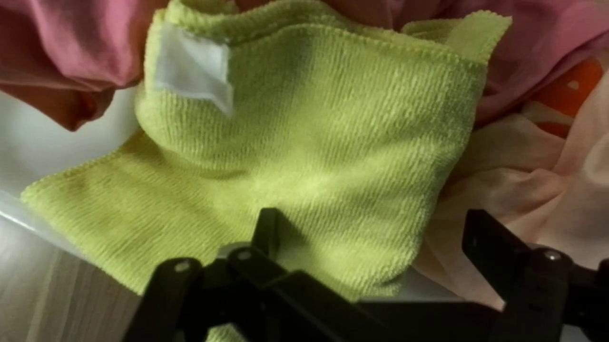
- From where this photo was taken, how far away is the surface at (235, 230)?
A) 0.695 meters
B) 0.335 meters
C) 0.161 meters
D) 0.078 meters
- C) 0.161 meters
- which of the surface at (17, 157) and the surface at (452, 219) does the camera see from farther away
A) the surface at (17, 157)
B) the surface at (452, 219)
- B) the surface at (452, 219)
- How far from the camera would you say the surface at (112, 324) is?
A) 0.061 meters
B) 0.127 meters
C) 0.266 meters
D) 0.029 meters
- C) 0.266 meters
- Is the surface at (4, 310) less than 0.14 meters away from where the picture was taken?
A) Yes
B) No
- B) No
- Please compute the straight-line distance between the surface at (17, 157) and the surface at (4, 310).
A) 0.188 meters
B) 0.301 meters
C) 0.118 meters
- A) 0.188 meters
- The surface at (394, 36) is how far from the camera?
A) 0.062 meters
B) 0.291 meters
C) 0.029 meters
D) 0.134 meters
- D) 0.134 meters
